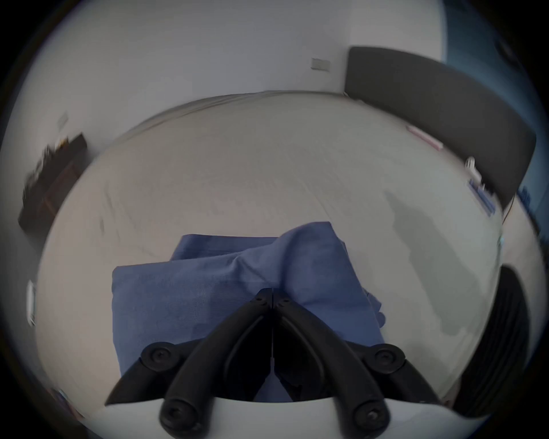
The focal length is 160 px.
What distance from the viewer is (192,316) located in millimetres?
106

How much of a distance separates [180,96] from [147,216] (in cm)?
113.0

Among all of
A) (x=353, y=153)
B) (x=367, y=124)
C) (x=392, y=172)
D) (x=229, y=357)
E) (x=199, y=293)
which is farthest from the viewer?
(x=367, y=124)

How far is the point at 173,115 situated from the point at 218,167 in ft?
2.62

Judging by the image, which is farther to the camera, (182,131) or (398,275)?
(182,131)

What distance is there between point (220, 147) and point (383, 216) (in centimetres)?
35.2

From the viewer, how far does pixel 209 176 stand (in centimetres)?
26.2

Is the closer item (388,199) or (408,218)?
(408,218)

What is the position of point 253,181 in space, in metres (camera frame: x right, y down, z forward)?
(-0.033, -0.061, 0.247)

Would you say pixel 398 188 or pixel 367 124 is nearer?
pixel 398 188

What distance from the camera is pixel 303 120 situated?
0.45 m

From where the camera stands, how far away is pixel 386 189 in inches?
9.19

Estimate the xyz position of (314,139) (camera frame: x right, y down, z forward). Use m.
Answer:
(0.094, -0.190, 0.347)

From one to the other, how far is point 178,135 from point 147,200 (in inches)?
13.00

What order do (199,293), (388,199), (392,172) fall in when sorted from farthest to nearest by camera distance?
(392,172), (388,199), (199,293)

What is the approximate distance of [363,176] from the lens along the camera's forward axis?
0.837ft

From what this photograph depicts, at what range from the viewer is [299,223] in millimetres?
194

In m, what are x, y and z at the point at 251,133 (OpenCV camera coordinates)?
(-0.060, -0.226, 0.380)

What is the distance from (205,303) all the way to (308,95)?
1151 millimetres

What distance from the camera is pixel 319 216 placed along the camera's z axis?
0.20 meters

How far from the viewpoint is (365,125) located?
0.46m

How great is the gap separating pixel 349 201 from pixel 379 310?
14.9cm

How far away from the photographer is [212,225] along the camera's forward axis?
19.5 centimetres
